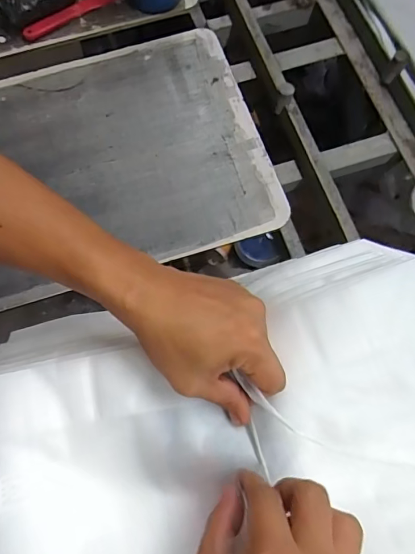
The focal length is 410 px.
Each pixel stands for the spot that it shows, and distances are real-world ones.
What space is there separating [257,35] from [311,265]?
1.902 feet

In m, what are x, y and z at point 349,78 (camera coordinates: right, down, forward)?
(0.470, -0.661, 1.385)

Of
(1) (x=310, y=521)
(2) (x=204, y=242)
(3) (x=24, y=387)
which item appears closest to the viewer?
(1) (x=310, y=521)

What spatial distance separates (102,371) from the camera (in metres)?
0.340

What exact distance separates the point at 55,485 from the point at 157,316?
167mm

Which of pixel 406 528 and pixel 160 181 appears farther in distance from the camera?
pixel 160 181

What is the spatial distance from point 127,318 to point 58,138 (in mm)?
496

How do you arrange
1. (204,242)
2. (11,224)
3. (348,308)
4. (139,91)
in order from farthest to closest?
1. (139,91)
2. (204,242)
3. (348,308)
4. (11,224)

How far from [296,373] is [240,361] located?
5.8 cm

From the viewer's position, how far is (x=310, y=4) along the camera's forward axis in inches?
30.82

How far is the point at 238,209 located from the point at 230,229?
0.121ft

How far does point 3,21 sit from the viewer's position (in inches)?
27.46

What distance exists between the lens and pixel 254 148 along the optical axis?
0.669 m

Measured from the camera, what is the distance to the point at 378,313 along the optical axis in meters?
0.297

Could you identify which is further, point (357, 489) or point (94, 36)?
point (94, 36)

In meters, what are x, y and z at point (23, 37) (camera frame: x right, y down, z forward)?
(-0.332, -0.431, 0.707)

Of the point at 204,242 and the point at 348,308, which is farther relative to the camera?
the point at 204,242

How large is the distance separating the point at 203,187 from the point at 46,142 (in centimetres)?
27.2

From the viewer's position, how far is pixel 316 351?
30.6 cm

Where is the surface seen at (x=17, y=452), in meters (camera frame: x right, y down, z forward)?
(-0.155, 0.143, 0.328)

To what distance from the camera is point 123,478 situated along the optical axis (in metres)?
0.325

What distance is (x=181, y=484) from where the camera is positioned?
325 millimetres

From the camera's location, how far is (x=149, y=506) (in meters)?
0.321
